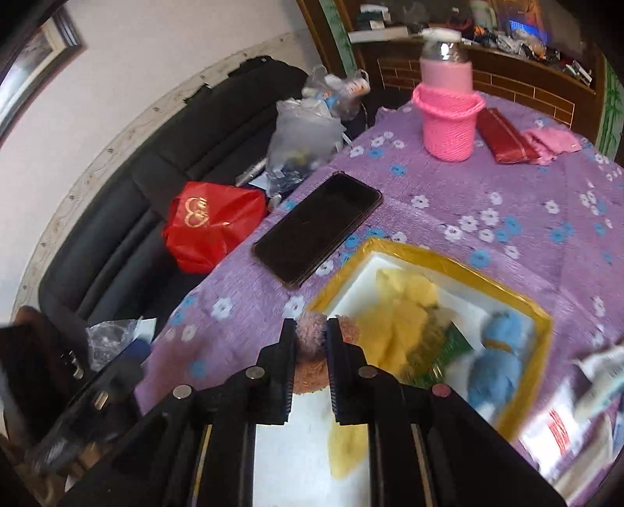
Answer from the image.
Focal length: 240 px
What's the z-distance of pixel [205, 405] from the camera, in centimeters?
Around 6.3 cm.

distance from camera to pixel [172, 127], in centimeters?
Depth: 77.0 cm.

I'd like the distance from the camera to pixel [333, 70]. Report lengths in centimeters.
About 111.4 cm from the camera.

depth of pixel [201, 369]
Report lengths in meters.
Maybe 0.228 m.

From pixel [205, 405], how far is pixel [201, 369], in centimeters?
Close to 20.0 cm.

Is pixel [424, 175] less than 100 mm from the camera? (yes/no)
No

